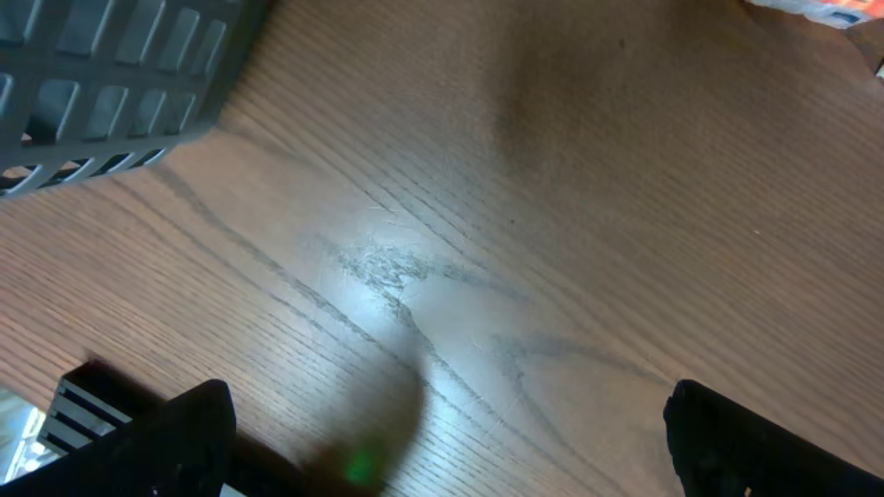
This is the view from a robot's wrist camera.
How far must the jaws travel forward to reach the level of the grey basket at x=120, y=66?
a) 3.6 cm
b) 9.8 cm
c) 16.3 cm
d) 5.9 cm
b
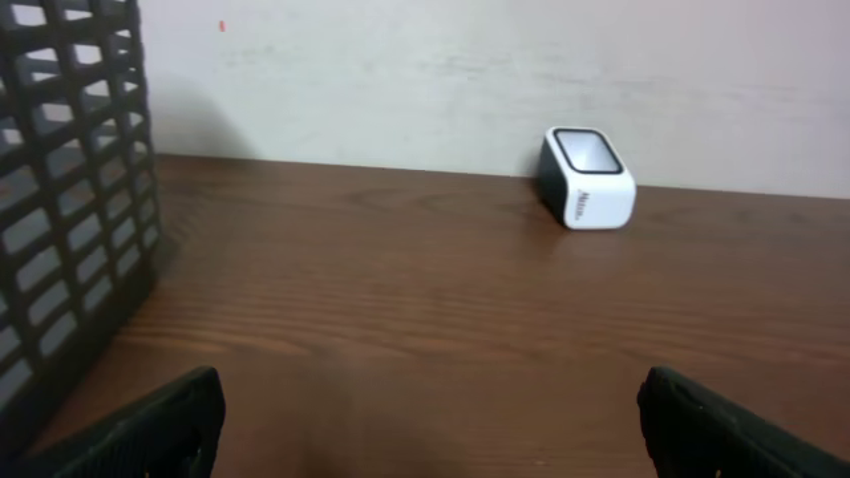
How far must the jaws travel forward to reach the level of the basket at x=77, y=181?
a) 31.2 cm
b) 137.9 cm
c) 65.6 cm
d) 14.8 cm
d
